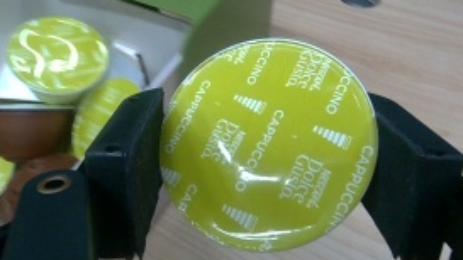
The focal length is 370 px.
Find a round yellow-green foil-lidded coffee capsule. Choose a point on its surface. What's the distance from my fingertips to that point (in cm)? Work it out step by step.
Where the fingertips would meet: pixel (247, 123), depth ≈ 11.2 cm
Round yellow-green foil-lidded coffee capsule: pixel (270, 145), depth ≈ 8.4 cm
Forward = object depth - fingertip depth = 8.4 - 11.2 = -2.8 cm
Right of the fingertips ≈ 0.3 cm
Down from the fingertips ≈ 0.3 cm
Straight-line distance = sqrt(forward^2 + right^2 + down^2) = sqrt((-2.8)^2 + 0.3^2 + 0.3^2) = 2.8 cm
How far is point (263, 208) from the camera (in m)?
0.083
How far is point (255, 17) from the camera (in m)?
0.269
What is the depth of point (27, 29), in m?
0.207
